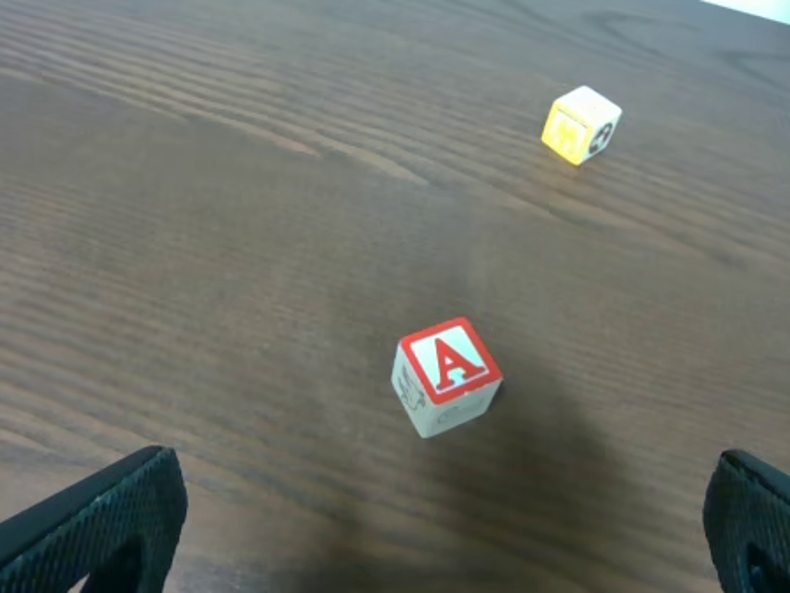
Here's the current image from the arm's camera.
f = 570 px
- jaw tip to the block seen at (446,372) distance: 0.111m
